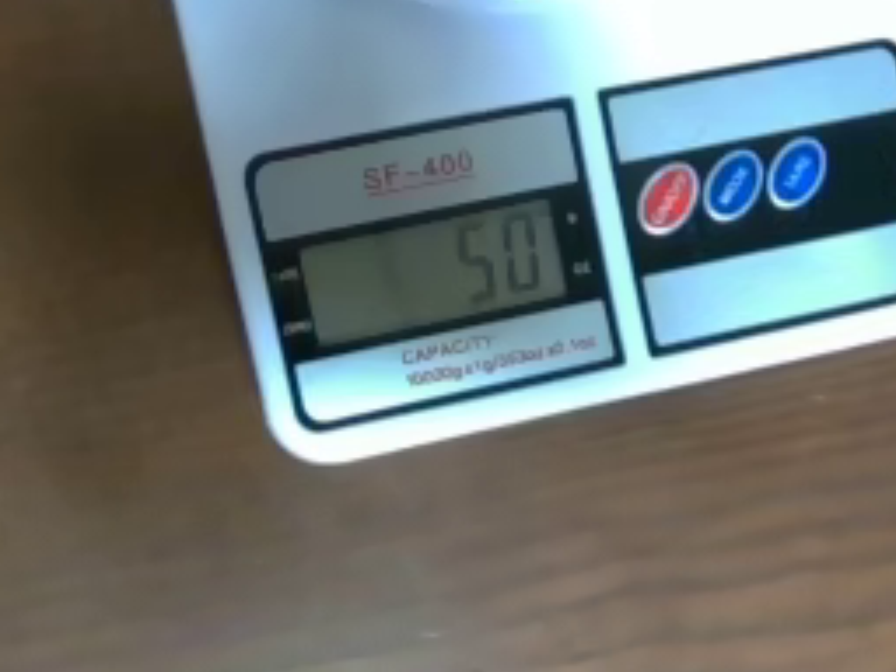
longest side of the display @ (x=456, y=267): 5.0 cm
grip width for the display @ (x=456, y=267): 1.9 cm
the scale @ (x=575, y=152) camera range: 22.9 cm
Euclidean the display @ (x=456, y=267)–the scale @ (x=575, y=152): 3.4 cm
